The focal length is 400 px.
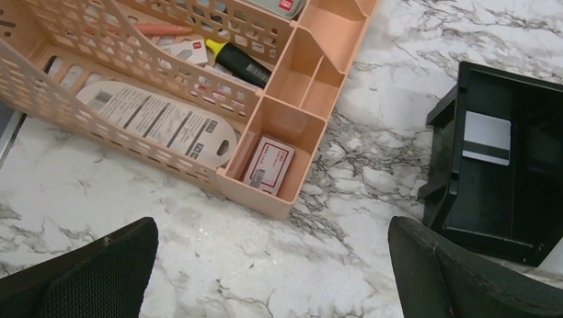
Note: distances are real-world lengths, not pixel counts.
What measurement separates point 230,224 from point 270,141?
3.78 inches

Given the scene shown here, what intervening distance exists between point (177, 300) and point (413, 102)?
33.6 centimetres

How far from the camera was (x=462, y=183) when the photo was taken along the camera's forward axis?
1.416 feet

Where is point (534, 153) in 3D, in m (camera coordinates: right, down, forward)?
(0.268, -0.005, 0.412)

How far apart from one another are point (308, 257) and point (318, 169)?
3.73 inches

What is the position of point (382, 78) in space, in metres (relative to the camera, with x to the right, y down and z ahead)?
(0.119, -0.095, 0.472)

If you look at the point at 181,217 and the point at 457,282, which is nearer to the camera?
the point at 457,282

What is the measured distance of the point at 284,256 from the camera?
40.0 centimetres

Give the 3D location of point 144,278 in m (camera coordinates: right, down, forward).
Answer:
(-0.046, 0.041, 0.135)

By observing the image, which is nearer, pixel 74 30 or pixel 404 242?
pixel 404 242

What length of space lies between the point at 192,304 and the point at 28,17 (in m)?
0.327

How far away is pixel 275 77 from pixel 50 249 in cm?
27.5

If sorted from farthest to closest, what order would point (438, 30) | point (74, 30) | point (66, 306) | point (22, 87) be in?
point (438, 30) → point (74, 30) → point (22, 87) → point (66, 306)

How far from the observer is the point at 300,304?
1.268 ft

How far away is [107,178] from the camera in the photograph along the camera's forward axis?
41.5 cm

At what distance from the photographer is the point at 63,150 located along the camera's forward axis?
0.421m

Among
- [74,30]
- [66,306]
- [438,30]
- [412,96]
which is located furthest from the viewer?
[438,30]

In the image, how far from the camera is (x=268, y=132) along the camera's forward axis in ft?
1.386

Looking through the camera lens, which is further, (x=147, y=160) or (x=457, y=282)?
(x=147, y=160)

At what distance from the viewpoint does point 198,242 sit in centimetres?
40.0

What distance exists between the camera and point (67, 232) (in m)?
0.395

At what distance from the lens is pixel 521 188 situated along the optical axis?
1.383ft
